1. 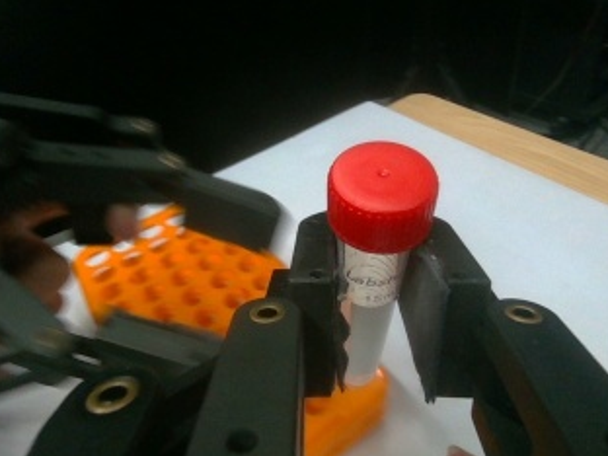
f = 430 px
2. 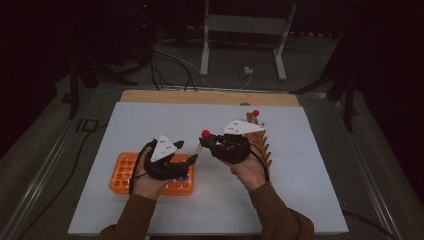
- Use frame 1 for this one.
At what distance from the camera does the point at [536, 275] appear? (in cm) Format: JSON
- {"result_cm": 31.5}
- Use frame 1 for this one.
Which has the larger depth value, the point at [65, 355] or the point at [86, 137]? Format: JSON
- {"result": "point at [86, 137]"}
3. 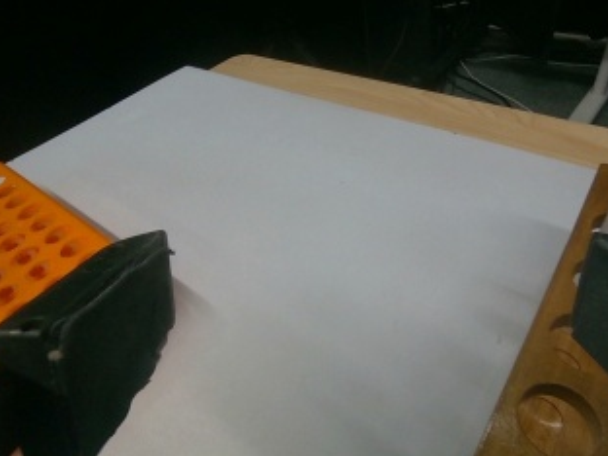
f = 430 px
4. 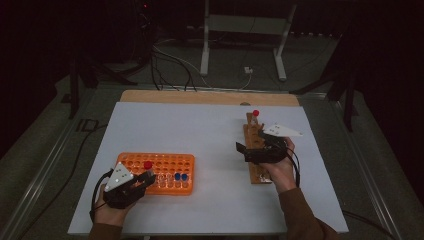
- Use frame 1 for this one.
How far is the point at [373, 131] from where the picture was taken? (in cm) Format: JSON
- {"result_cm": 51.6}
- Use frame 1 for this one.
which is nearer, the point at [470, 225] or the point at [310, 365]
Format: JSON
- {"result": "point at [310, 365]"}
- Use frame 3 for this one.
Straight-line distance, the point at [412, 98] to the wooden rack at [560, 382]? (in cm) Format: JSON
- {"result_cm": 40.2}
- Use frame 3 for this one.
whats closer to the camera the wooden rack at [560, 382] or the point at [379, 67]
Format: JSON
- {"result": "wooden rack at [560, 382]"}
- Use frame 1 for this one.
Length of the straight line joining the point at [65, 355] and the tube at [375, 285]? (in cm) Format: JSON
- {"result_cm": 8.1}
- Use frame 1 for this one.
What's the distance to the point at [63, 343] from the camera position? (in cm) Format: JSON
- {"result_cm": 10.8}
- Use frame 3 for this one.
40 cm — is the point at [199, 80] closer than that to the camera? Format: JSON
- {"result": false}
